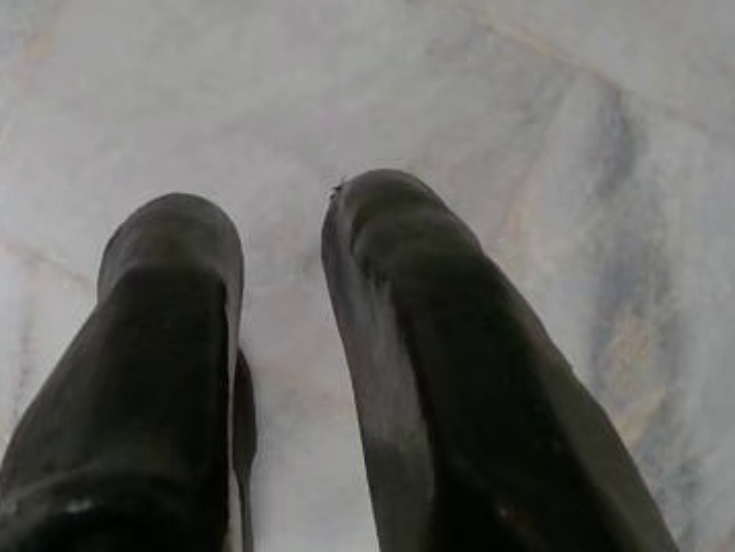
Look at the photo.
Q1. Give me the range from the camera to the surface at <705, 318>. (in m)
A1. Depth: 0.682 meters.

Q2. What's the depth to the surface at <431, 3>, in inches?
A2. Its depth is about 25.4 inches.

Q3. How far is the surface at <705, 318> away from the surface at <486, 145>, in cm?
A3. Just about 21.9 centimeters.

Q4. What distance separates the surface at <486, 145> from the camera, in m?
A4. I'd estimate 0.653 meters.

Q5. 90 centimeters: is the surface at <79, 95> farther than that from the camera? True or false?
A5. false

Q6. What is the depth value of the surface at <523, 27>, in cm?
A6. Roughly 65.7 centimeters.

